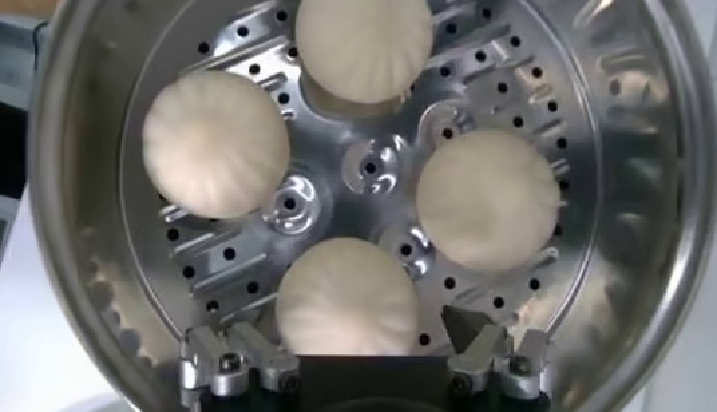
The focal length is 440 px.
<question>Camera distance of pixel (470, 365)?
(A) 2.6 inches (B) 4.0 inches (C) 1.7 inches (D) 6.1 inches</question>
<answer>D</answer>
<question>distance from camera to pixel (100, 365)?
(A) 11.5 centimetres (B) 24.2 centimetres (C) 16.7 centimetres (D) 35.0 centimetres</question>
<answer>C</answer>
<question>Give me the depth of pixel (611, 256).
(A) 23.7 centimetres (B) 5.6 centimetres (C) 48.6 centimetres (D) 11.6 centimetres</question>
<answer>A</answer>
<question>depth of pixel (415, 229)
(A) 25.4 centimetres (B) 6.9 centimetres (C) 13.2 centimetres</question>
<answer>A</answer>
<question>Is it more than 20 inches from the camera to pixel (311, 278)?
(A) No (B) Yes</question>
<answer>A</answer>
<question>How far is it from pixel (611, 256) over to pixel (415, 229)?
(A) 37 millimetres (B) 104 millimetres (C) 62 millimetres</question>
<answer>B</answer>
